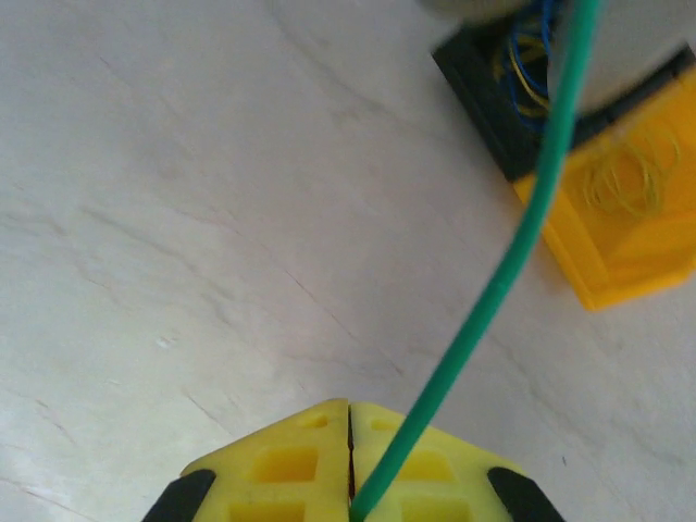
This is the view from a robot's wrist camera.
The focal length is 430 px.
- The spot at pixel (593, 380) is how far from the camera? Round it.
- Somewhere near 37 centimeters.
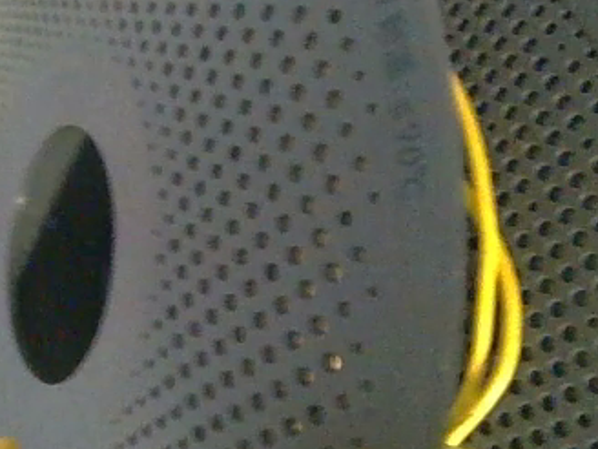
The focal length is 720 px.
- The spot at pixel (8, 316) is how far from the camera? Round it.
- Somewhere near 16 centimeters.
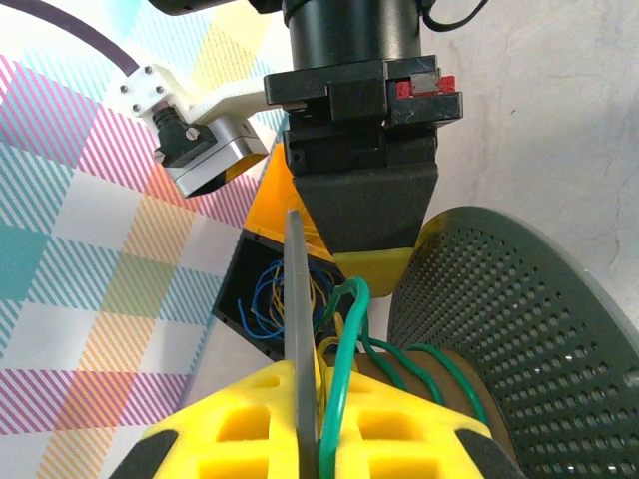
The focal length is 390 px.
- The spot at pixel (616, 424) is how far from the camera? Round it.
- Somewhere near 8 centimeters.
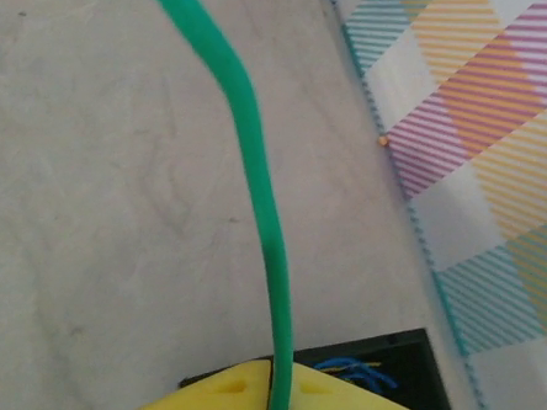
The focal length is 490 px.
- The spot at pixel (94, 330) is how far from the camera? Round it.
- Somewhere near 34 centimeters.
